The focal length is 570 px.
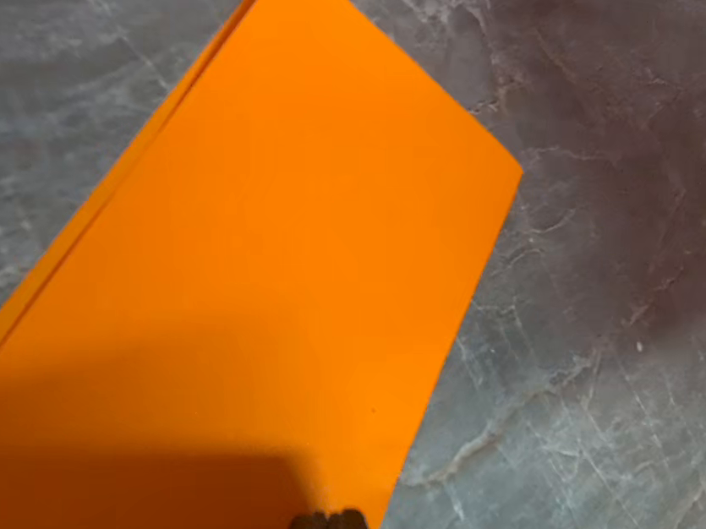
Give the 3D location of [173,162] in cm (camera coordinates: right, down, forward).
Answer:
(-3.2, -1.7, 9.9)

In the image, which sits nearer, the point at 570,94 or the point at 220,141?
the point at 220,141

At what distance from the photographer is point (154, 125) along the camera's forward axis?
3.86 inches

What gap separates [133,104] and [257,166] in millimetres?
24

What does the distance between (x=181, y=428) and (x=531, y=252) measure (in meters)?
0.092

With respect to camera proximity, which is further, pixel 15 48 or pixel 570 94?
pixel 570 94

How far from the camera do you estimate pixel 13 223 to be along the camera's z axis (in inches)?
3.34

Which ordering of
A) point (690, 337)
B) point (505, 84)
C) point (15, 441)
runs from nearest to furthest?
point (15, 441) < point (505, 84) < point (690, 337)

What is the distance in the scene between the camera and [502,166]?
0.143 m

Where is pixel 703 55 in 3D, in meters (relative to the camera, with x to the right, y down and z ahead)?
(0.125, -0.071, 0.205)

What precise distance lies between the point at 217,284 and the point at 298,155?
2.9 cm

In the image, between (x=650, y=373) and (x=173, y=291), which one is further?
(x=650, y=373)

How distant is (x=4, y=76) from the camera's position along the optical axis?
8.6cm

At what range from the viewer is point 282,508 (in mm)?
101

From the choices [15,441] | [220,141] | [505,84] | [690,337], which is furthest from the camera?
[690,337]

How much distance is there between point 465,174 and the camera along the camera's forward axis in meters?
0.135

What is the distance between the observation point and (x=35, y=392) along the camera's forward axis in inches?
3.29

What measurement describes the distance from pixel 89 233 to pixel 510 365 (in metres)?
0.094

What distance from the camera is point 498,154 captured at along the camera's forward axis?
142mm

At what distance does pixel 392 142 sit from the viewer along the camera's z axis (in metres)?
0.125

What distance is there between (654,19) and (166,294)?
0.604 feet

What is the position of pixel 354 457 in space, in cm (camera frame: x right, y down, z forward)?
(0.0, 3.3, 11.0)

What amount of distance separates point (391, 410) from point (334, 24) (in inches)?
3.02
